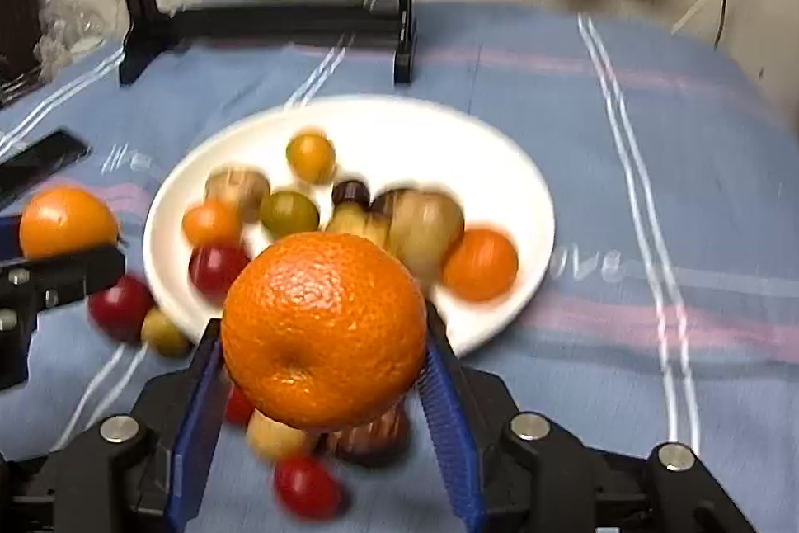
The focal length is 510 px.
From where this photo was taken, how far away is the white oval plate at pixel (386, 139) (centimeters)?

39.3 cm

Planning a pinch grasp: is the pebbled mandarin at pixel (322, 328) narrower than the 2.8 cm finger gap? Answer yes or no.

no

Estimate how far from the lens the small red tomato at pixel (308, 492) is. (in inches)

7.1 in

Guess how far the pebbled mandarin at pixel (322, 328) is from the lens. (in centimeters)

9.4 cm

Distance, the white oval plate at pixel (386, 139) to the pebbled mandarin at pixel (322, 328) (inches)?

12.2 in

